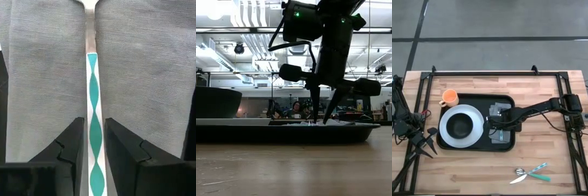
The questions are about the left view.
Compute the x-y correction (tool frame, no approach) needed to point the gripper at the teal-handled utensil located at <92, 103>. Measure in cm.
I'd say 0.4 centimetres to the left and 1.2 centimetres up.
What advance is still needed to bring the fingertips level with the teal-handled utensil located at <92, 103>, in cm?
Roughly 0.9 centimetres.
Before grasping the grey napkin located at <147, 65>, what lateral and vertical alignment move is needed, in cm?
2.9 centimetres to the right and 3.6 centimetres up, roughly.
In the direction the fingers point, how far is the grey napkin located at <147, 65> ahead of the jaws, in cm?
Roughly 1.1 centimetres ahead of the tips.
